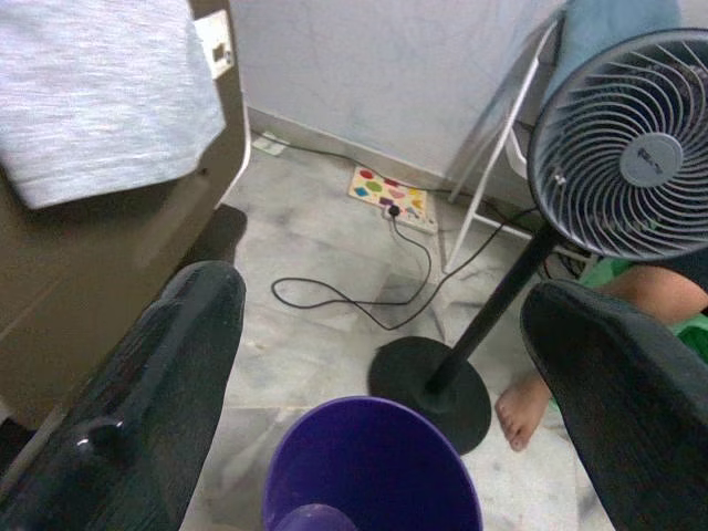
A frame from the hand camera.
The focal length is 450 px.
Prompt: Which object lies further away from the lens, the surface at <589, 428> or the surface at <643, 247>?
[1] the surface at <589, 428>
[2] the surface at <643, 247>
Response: [2] the surface at <643, 247>

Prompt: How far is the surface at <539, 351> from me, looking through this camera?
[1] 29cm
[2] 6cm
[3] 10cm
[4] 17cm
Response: [3] 10cm

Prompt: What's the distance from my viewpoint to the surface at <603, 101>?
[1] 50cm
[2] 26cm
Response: [1] 50cm

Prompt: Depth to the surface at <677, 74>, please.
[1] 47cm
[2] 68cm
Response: [1] 47cm

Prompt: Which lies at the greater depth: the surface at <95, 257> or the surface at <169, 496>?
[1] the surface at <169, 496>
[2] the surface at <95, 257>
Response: [2] the surface at <95, 257>

